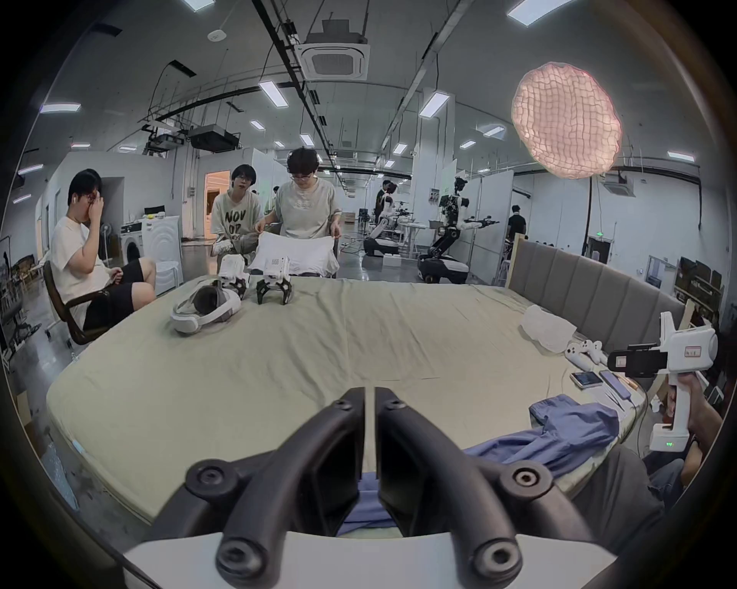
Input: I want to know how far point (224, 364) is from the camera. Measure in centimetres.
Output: The depth is 43.1 cm.
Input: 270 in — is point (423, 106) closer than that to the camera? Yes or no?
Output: Yes.
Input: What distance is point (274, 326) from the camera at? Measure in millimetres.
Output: Looks like 632 mm.
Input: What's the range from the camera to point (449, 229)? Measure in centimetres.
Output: The depth is 276.0 cm.
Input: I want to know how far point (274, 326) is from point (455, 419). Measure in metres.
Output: Around 0.556 m.
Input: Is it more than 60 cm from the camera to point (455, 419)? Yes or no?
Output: No.
